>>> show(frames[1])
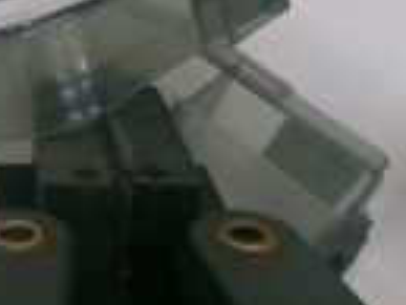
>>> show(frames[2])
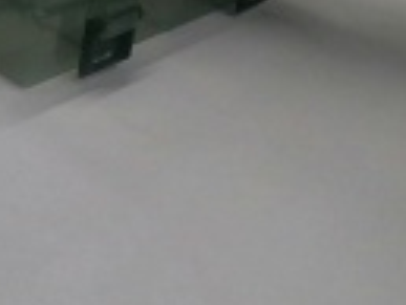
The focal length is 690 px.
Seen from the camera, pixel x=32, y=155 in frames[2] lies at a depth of 22.1 cm.
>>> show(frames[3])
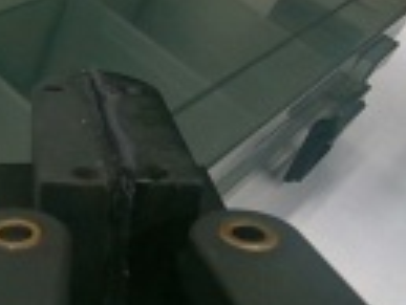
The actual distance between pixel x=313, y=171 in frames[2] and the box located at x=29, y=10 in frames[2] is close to 11.6 cm.
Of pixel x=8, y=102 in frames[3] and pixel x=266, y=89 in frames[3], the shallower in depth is pixel x=8, y=102 in frames[3].
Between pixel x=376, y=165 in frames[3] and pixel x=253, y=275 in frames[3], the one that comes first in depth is pixel x=253, y=275 in frames[3].
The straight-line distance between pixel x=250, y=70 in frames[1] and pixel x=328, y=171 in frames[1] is 5.3 cm.
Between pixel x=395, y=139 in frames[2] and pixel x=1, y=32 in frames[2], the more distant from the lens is pixel x=395, y=139 in frames[2].
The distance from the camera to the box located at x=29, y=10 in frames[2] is 22.7 cm.
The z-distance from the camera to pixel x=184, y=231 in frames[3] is 8.2 cm.
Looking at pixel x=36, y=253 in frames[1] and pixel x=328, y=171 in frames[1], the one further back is pixel x=328, y=171 in frames[1].
